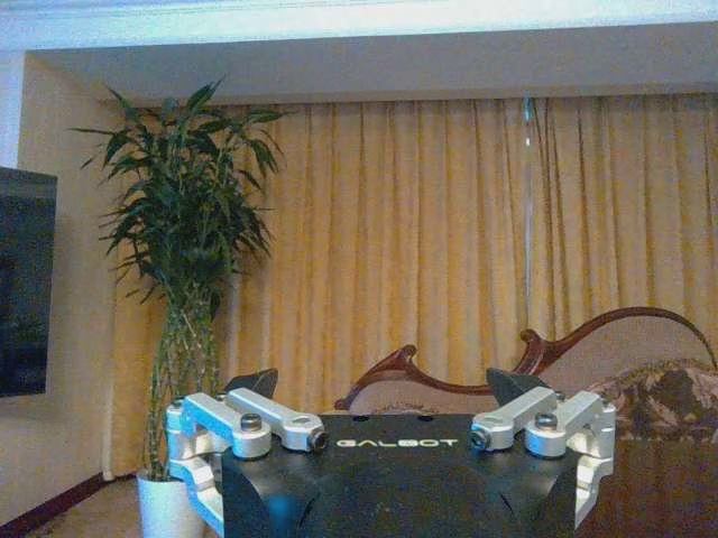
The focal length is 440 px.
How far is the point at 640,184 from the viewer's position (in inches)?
101.82

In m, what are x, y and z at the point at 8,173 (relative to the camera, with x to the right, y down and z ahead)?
(-1.468, -0.423, 1.824)

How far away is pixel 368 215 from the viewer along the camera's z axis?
2.667m

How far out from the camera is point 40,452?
2177 millimetres

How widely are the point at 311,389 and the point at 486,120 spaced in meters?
1.930

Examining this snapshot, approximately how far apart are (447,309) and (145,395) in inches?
73.45

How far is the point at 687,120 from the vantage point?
2.601 metres

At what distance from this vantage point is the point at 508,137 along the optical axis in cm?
263.9

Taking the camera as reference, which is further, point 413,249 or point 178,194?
point 413,249

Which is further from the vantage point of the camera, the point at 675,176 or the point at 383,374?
the point at 675,176

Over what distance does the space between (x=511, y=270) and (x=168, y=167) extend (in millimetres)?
1878

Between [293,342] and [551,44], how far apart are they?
2.038 meters

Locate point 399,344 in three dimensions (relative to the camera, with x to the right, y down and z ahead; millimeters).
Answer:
(227, 405, 2554)

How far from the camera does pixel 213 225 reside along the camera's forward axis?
1.992 metres

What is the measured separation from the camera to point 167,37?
6.602ft

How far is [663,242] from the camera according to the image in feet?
8.344

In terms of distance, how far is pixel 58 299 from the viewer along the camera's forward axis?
2.288 meters

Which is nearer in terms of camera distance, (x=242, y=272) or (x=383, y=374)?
(x=383, y=374)

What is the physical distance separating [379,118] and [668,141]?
1.720 metres

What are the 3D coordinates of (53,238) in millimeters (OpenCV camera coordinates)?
(-1347, -160, 1917)

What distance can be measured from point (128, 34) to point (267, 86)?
27.66 inches
